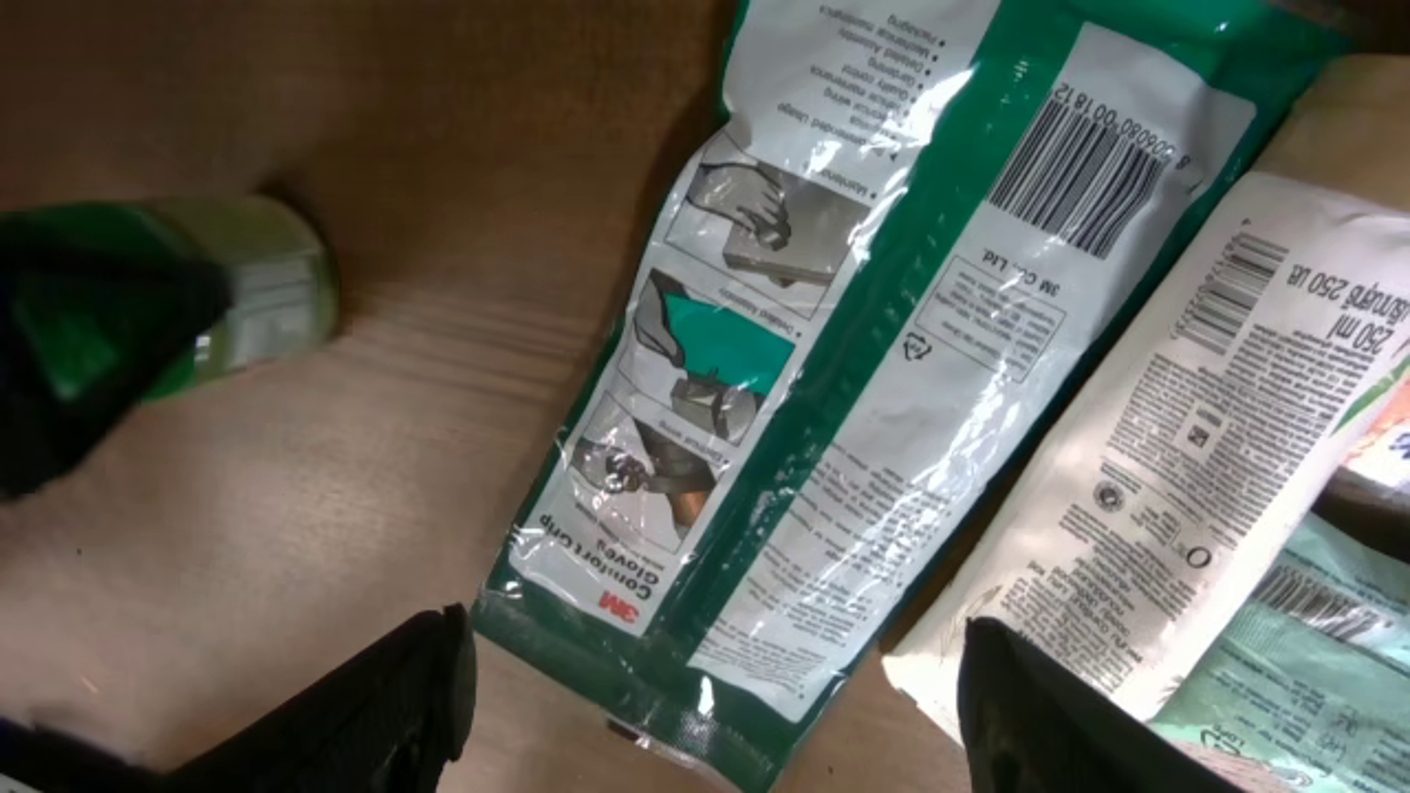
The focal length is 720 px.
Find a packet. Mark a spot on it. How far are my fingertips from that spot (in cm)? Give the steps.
Where the fingertips would meet: at (697, 656), depth ≈ 9.5 cm
Packet: at (961, 175), depth ≈ 18.9 cm
Ahead = object depth − fingertip depth = 18.9 − 9.5 = 9.4 cm
Right of the fingertips ≈ 7.0 cm
Down from the fingertips ≈ -9.3 cm
Total distance = √(ahead² + right² + down²) = √(9.4² + 7.0² + (-9.3)²) = 15.0 cm
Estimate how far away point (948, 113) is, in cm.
18.5
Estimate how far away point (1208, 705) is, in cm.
19.5
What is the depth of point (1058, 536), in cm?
20.1
